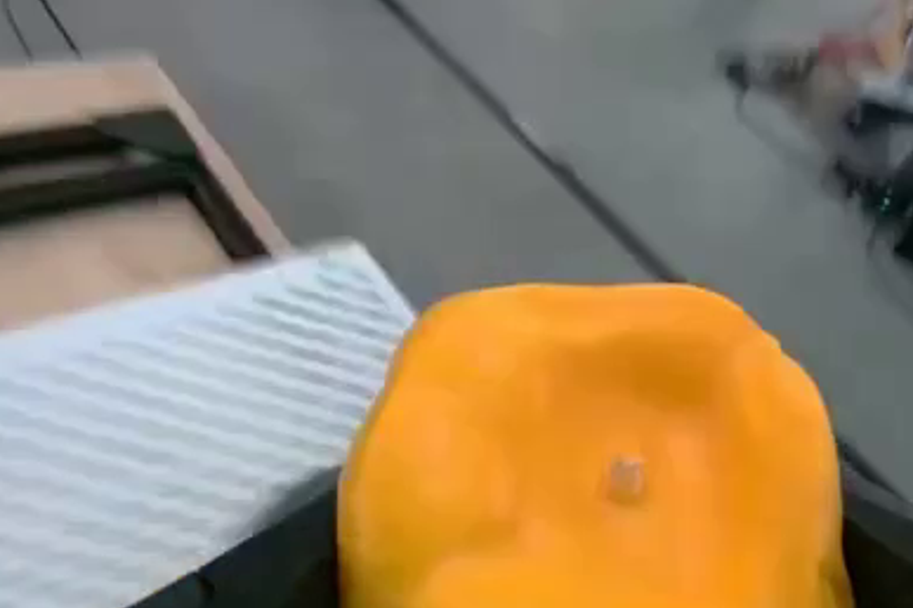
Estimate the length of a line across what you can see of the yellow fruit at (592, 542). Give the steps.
Physical size: about 5.7 cm
Endpoints: (338, 542), (841, 542)
Size in the image = 841 - 338 = 503 px
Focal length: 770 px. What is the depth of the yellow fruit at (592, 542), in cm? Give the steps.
Depth = focal length * physical size / size in the image = 770 * 5.7 / 503 = 8.7 cm
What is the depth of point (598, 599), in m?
0.085
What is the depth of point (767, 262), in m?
2.204
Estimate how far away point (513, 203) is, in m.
2.029
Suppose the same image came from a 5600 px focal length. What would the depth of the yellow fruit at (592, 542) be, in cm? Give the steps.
Depth = focal length * physical size / size in the image = 5600 * 5.7 / 503 = 63.5 cm
